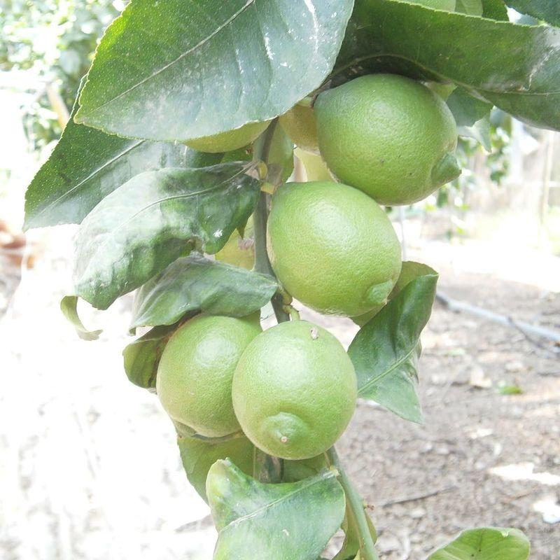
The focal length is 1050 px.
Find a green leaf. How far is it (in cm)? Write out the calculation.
Location: (95, 171)
Opposite edges: (25, 197), (220, 155)
Apparent size = √((220 - 25)² + (197 - 155)²) = 199 px
True size ≈ 9.7 cm
Distance from the camera = focal length · true size / apparent size = 1050 · 9.7 / 199 = 51.2 cm
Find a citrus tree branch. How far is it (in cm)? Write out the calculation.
Location: (262, 225)
Opposite edges: (271, 123), (279, 322)
Apparent size = √((279 - 271)² + (322 - 123)²) = 199 px
True size ≈ 9.5 cm
Distance from the camera = focal length · true size / apparent size = 1050 · 9.5 / 199 = 50.1 cm
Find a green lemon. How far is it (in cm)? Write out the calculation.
Location: (388, 137)
Opposite edges: (316, 101), (458, 175)
Apparent size = √((458 - 316)² + (175 - 101)²) = 160 px
True size ≈ 7.1 cm
Distance from the camera = focal length · true size / apparent size = 1050 · 7.1 / 160 = 46.6 cm
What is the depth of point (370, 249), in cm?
45.6
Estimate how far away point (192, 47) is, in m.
0.42
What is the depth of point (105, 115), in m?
0.41
